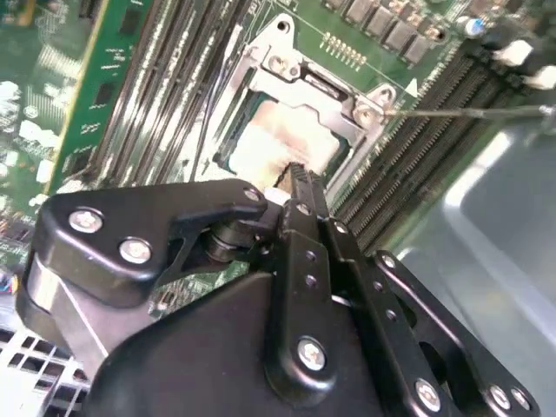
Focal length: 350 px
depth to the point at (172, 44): 14 cm.
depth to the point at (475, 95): 16 cm.
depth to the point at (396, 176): 18 cm.
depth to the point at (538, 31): 15 cm.
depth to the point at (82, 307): 6 cm.
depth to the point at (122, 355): 5 cm.
